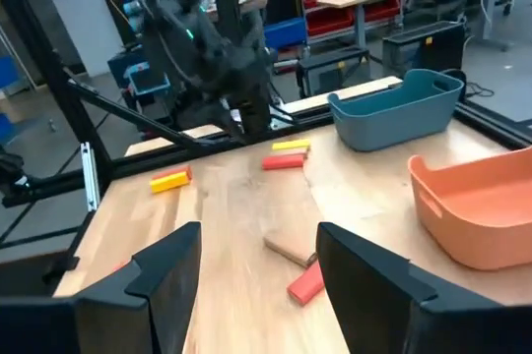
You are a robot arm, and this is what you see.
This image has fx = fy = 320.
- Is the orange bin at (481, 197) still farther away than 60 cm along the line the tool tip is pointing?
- No
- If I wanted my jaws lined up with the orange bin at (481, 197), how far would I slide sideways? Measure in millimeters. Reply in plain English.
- With respect to the gripper tips, the lateral displacement of the orange bin at (481, 197) is 311 mm to the right.
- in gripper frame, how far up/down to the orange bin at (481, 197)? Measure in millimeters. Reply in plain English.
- In the gripper frame, the vertical correction needed to align with the orange bin at (481, 197) is 110 mm down.
